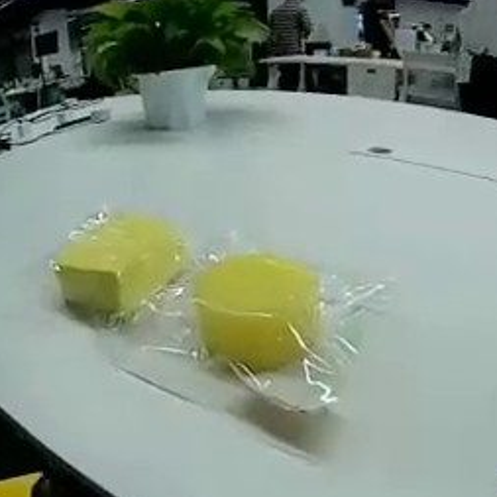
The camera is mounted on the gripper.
What width must the gripper clear to close on the round yellow block in cm? No need to be exact.
7 cm
What's the distance to the round yellow block from the camera position in cm? No need to be exact.
22 cm
What is the distance between the potted plant at pixel (x=164, y=42) and the round yellow block at pixel (x=260, y=311), measured point to point in cm? No need to be exact.
69 cm
